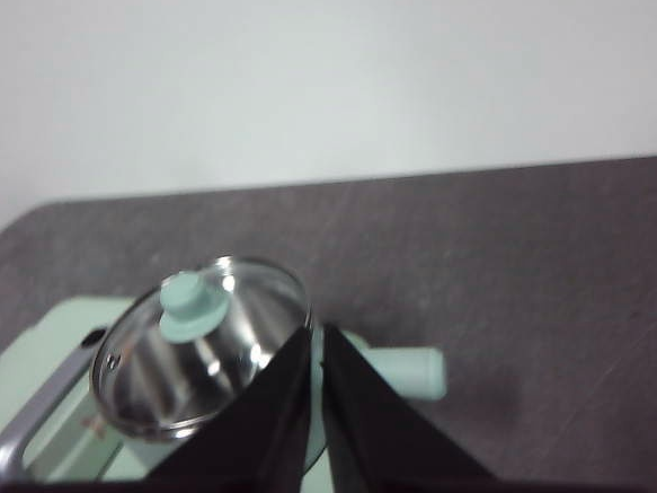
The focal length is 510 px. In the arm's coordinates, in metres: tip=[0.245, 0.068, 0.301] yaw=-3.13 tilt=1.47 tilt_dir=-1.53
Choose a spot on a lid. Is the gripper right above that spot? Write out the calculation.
Lid: pixel (206, 346)
Going straight down, the gripper lands: below the image
Error right in the image ≈ -0.109 m
Error up in the image ≈ 0.162 m
Image right, in the arm's axes = (cos(yaw), sin(yaw)) = (cos(-3.13), sin(-3.13)) = (-1.000, -0.012)
Image up, in the arm's axes = (-sin(yaw), cos(yaw)) = (0.012, -1.000)
Move = error right × image right + error up × image up = -0.109 × (-1.000, -0.012) + 0.162 × (0.012, -1.000) = (0.111, -0.161) m
Target = tip + move = (0.245, 0.068) + (0.111, -0.161) = (0.356, -0.093) m
Length of the move = √(0.111² + (-0.161)²) = 0.196 m
Lined up (within 0.02 m)? 0.196 ≥ 0.02, so no
